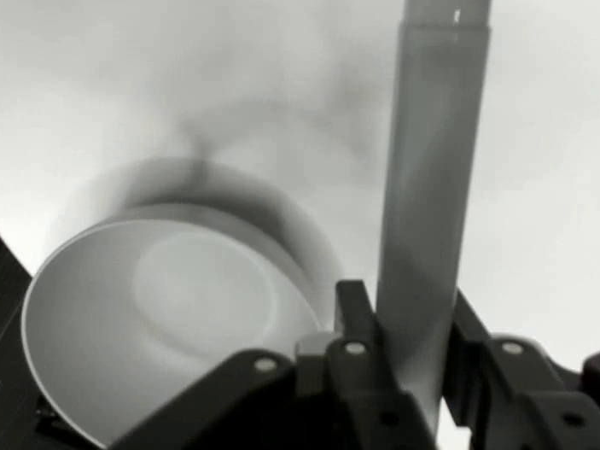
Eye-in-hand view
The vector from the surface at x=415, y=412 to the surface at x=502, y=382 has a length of three centimetres.
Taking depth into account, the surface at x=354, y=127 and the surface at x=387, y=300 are twenty-one centimetres apart.
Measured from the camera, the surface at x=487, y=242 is thirty-six centimetres away.
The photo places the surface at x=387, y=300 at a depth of fourteen centimetres.
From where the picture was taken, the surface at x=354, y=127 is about thirty-four centimetres away.
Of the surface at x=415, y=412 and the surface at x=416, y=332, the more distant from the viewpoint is the surface at x=416, y=332.
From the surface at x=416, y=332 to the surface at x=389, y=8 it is twenty-one centimetres.
